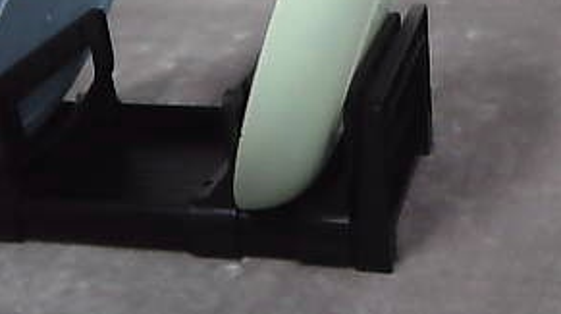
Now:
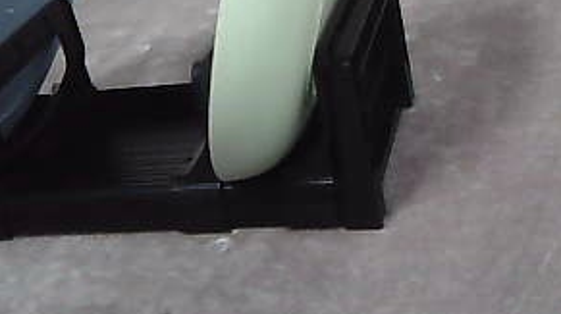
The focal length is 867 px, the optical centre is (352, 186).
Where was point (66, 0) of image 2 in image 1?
[102, 12]
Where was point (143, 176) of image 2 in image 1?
[158, 193]
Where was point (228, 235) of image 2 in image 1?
[238, 263]
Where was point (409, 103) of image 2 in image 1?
[427, 150]
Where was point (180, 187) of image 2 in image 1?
[195, 210]
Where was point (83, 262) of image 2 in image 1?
[91, 274]
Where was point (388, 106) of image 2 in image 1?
[408, 153]
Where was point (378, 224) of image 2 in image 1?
[388, 268]
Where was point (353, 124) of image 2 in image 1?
[376, 168]
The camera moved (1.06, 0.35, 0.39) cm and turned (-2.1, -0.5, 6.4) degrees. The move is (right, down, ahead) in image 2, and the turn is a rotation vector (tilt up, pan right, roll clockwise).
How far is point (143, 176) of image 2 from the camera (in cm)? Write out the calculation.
Match in image 1: (158, 193)
Lens distortion: small
Corrected for the turn = (158, 193) rotated by (2.1, 0.5, -6.4) degrees = (166, 182)
Disparity in x = 166 − 143 = 23 px
Pixels from centre = 166 − 352 = -186 px
Depth = (focal length × move right − pixels from centre × move ahead) ÷ disparity = (867 × 1.06 − (-186) × 0.39) ÷ 23 = (919.02 − (-72.54)) ÷ 23 = 991.56 ÷ 23 = 43.1 cm
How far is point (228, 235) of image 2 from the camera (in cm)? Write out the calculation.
Match in image 1: (238, 263)
Lens distortion: small
Corrected for the turn = (238, 263) rotated by (2.1, 0.5, -6.4) degrees = (253, 243)
Disparity in x = 253 − 228 = 25 px
Pixels from centre = 253 − 352 = -99 px
Depth = (focal length × move right − pixels from centre × move ahead) ÷ disparity = (867 × 1.06 − (-99) × 0.39) ÷ 25 = (919.02 − (-38.61)) ÷ 25 = 957.63 ÷ 25 = 38.3 cm
